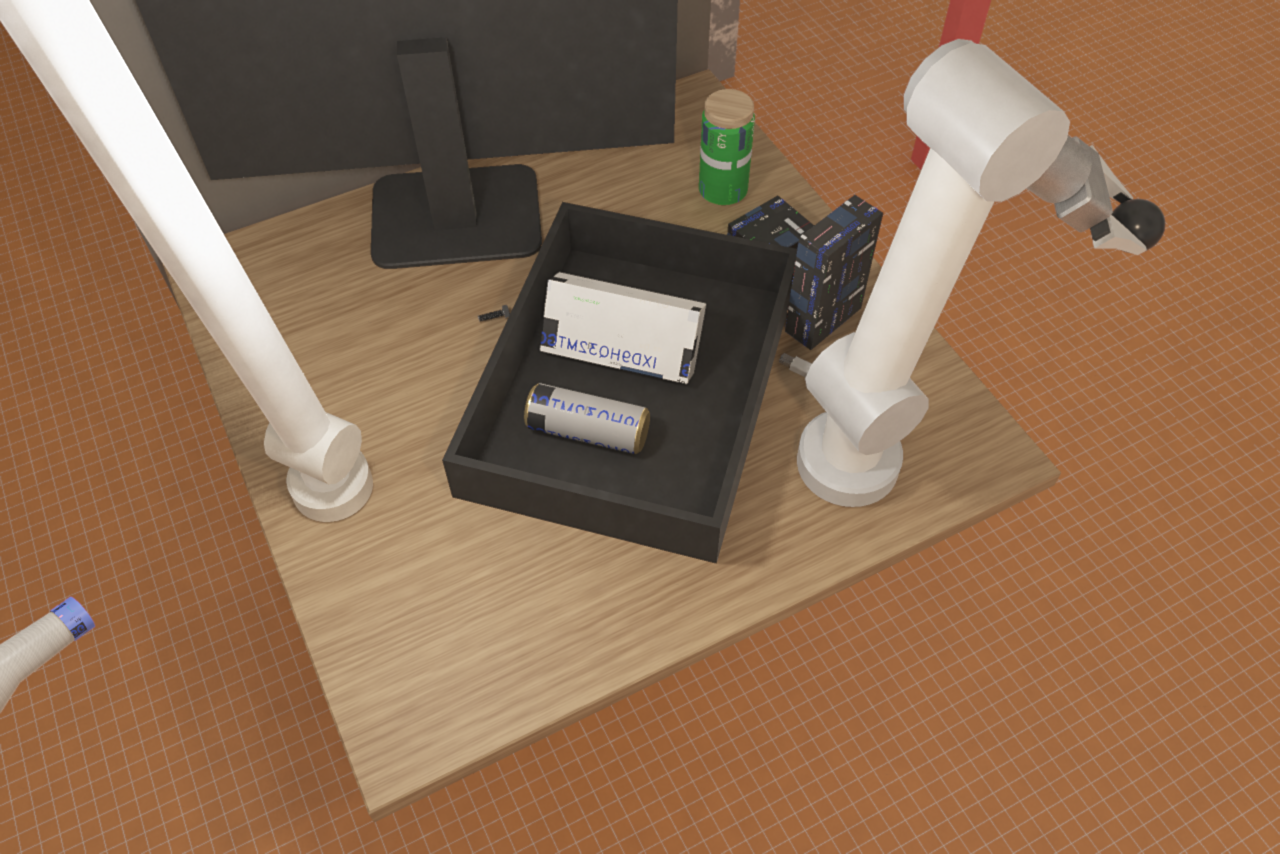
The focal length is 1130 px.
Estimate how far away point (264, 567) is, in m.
2.089
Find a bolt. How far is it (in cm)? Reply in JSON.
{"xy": [495, 314], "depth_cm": 138.3}
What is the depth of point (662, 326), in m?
1.286
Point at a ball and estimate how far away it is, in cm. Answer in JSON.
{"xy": [1141, 220], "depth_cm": 116.0}
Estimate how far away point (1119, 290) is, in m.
2.469
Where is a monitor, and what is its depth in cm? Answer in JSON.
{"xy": [420, 101], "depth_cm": 130.0}
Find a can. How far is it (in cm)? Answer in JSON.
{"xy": [587, 418], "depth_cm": 124.2}
